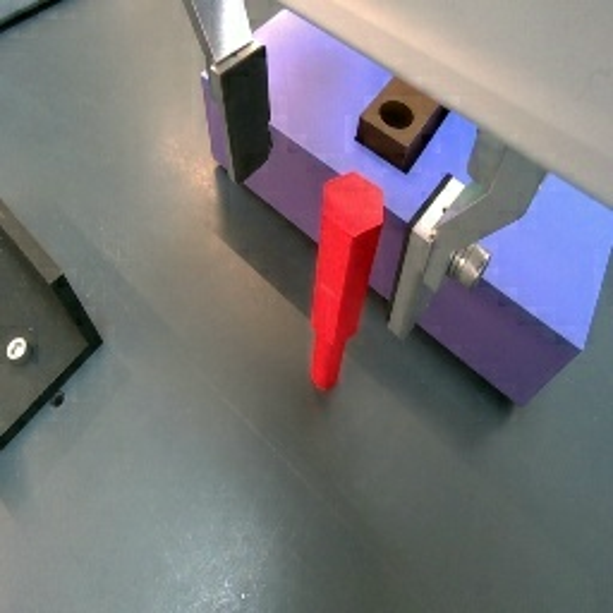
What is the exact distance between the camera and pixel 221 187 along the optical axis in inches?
10.32

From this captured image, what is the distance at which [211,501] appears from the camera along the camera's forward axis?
0.581 feet

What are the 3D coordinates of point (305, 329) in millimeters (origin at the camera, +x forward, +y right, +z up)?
(218, 3, -10)

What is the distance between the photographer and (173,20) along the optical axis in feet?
1.150

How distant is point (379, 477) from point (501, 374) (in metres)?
0.076

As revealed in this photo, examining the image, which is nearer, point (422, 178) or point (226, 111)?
point (226, 111)

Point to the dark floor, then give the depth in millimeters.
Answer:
[216, 480], 181 millimeters

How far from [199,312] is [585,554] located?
21.6 cm

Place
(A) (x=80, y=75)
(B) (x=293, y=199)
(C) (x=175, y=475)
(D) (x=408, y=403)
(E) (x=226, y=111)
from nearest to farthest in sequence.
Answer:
(E) (x=226, y=111) < (C) (x=175, y=475) < (D) (x=408, y=403) < (B) (x=293, y=199) < (A) (x=80, y=75)

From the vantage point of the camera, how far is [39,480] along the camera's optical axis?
0.581ft

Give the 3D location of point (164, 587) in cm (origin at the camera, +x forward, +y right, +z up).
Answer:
(16.1, -5.9, -9.2)

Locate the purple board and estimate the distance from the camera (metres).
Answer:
(516,288), 0.169 metres

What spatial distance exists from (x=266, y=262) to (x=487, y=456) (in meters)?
0.149

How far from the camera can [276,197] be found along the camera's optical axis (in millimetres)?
243

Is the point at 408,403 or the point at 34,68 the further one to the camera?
the point at 34,68

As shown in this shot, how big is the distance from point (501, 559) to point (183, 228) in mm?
225

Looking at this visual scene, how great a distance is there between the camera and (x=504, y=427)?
199 millimetres

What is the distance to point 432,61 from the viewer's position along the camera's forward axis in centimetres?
7.2

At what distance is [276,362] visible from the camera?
0.209m
